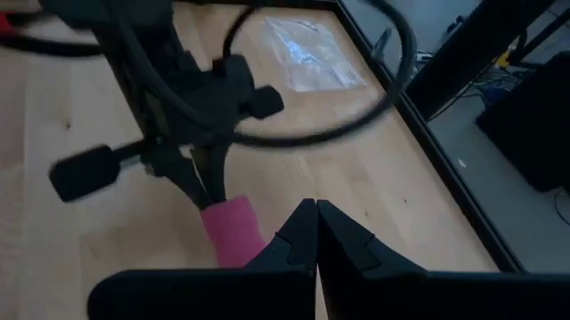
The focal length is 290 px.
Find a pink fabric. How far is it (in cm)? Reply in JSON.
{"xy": [228, 218], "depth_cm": 25.5}
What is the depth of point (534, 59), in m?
2.265
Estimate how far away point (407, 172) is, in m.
0.433
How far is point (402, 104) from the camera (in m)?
0.500
